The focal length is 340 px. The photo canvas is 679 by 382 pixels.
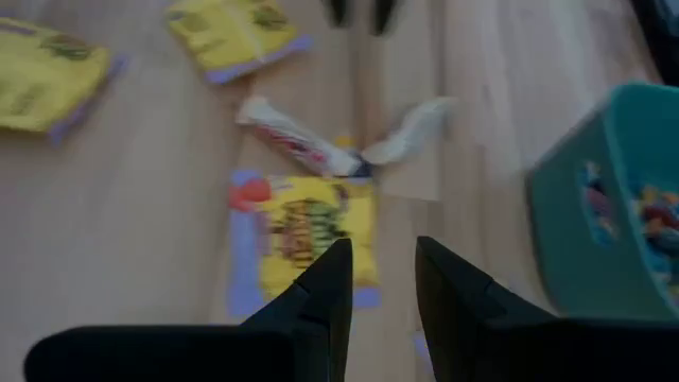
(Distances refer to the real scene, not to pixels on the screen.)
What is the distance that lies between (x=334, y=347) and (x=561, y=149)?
218 millimetres

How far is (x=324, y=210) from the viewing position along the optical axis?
0.648ft

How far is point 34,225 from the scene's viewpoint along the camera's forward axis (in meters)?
0.18

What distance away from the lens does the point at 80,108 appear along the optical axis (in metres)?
0.20

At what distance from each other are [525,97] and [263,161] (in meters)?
0.23

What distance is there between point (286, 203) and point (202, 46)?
123 mm

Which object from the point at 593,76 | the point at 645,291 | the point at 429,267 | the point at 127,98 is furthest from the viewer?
the point at 593,76

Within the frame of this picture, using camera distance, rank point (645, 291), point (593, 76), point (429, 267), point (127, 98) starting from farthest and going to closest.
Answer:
point (593, 76)
point (127, 98)
point (645, 291)
point (429, 267)

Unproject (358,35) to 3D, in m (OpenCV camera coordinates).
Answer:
(0.013, -0.126, 0.276)

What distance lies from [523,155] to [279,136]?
188 mm

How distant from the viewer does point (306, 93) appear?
0.24 metres

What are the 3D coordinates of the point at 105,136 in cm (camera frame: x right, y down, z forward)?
(-14.0, -3.3, 20.1)

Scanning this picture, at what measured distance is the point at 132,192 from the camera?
0.19 meters

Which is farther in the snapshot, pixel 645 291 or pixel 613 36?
pixel 613 36

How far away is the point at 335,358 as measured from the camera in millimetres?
70

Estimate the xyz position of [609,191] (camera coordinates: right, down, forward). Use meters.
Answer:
(0.137, -0.001, 0.175)

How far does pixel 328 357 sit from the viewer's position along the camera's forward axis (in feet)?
0.20

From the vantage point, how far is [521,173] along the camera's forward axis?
0.850 feet

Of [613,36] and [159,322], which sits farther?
[613,36]

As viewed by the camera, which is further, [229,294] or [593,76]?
[593,76]

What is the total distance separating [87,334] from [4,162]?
0.22 m

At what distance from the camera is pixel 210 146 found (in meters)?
0.21

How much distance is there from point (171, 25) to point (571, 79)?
0.34 meters
